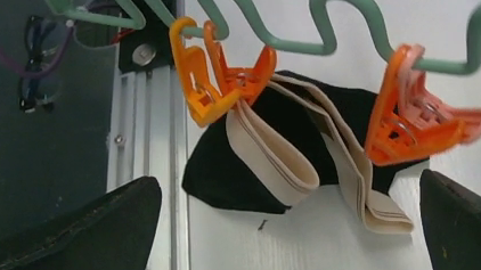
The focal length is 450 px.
What distance is the orange clip at (209, 105) from the robot's fingertips?
75 millimetres
